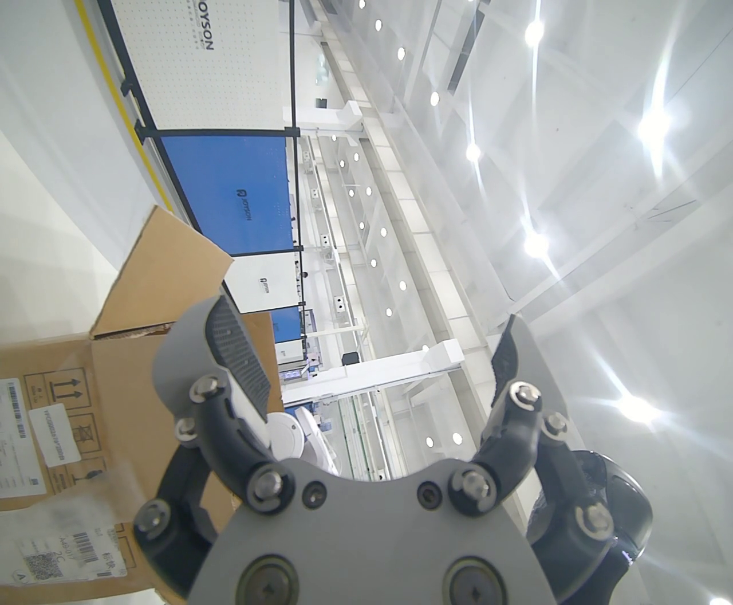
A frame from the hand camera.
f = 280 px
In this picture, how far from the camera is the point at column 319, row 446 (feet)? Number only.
1.2
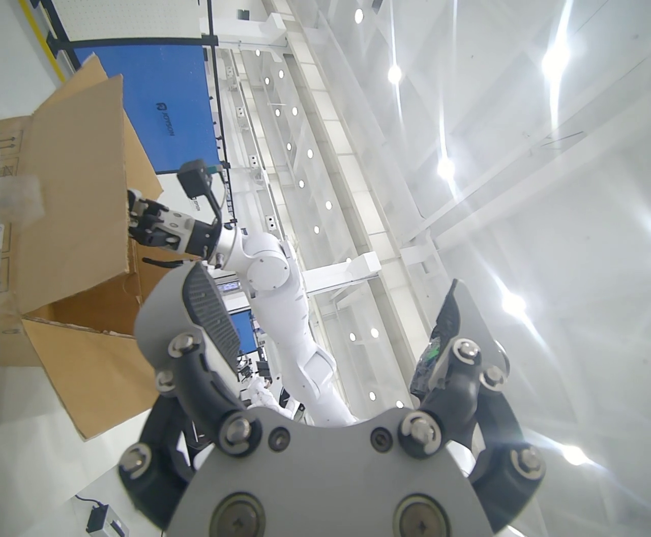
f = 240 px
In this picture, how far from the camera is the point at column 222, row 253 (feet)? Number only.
1.3
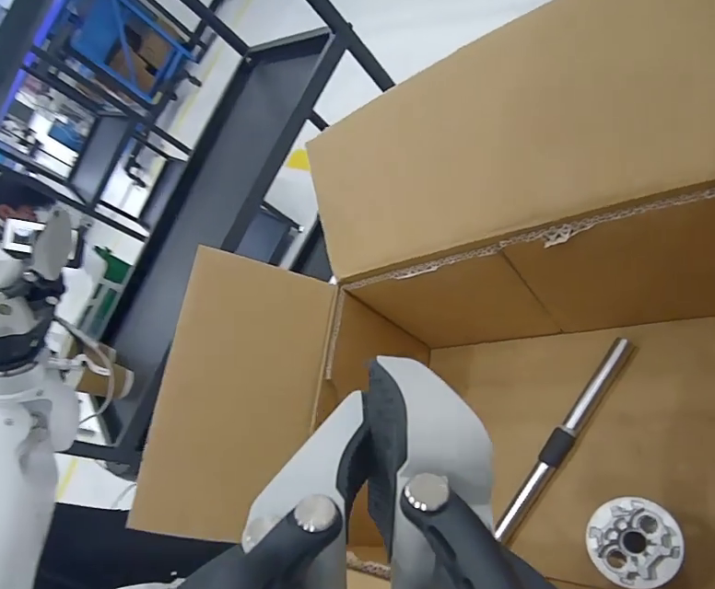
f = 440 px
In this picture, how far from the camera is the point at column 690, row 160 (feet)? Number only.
0.8
